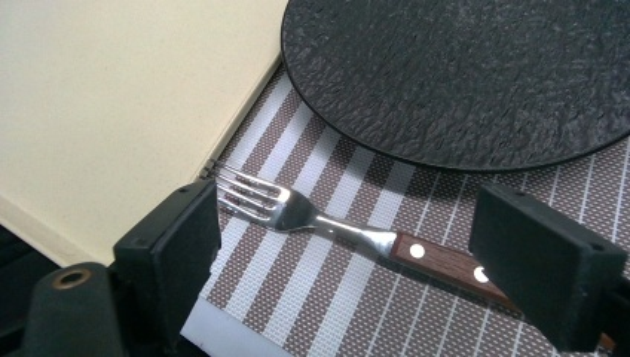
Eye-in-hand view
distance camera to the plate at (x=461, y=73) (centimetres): 18.0
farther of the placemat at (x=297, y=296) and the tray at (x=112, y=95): tray
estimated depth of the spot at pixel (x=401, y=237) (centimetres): 14.5
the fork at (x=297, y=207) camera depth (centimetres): 17.0
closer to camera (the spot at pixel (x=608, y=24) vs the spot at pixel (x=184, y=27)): spot at pixel (x=608, y=24)
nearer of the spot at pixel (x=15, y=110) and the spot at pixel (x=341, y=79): spot at pixel (x=341, y=79)
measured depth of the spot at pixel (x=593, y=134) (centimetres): 14.1
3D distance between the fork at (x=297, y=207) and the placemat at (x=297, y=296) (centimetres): 4.4
